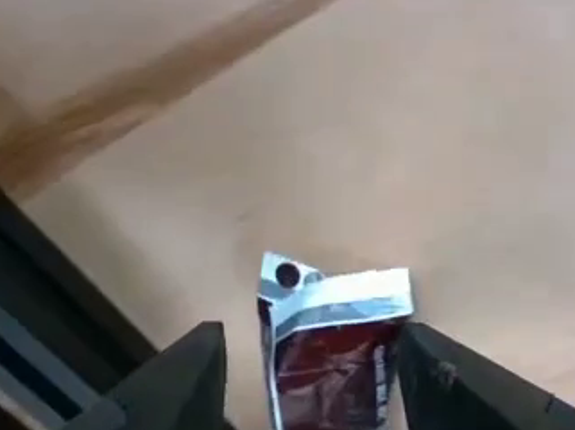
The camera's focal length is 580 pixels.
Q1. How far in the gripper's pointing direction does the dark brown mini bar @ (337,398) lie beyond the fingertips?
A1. 5 mm

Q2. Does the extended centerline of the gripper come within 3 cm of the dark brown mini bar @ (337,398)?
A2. Yep

